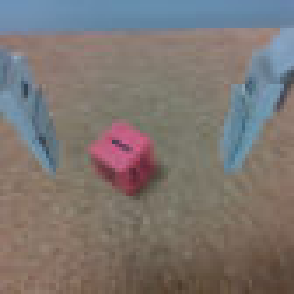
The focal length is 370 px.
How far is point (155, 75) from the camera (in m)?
0.361
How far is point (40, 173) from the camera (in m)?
0.308
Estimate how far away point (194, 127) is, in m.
0.319
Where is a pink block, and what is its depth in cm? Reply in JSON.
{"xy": [124, 159], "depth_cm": 26.3}
